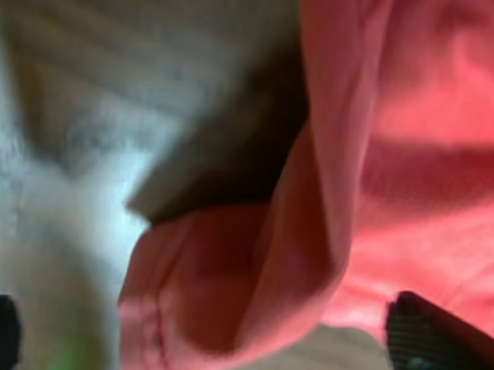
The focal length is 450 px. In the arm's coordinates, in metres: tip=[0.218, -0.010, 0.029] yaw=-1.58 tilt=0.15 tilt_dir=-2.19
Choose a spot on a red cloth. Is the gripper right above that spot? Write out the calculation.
Red cloth: pixel (456, 186)
Going straight down, the gripper lands at: (183, 196)
Offset right in the image ≈ 0.082 m
Offset up in the image ≈ 0.003 m
Image right, in the arm's axes = (cos(yaw), sin(yaw)) = (cos(-1.58), sin(-1.58)) = (-0.009, -1.000)
Image up, in the arm's axes = (-sin(yaw), cos(yaw)) = (1.000, -0.009)
Move = offset right · image right + offset up · image up = 0.082 · (-0.009, -1.000) + 0.003 · (1.000, -0.009) = (0.002, -0.082) m
Target = tip + move = (0.218, -0.010) + (0.002, -0.082) = (0.220, -0.092) m
Distance to move = √(0.002² + (-0.082)²) = 0.082 m
Lined up (within 0.02 m)? 0.082 ≥ 0.02, so no
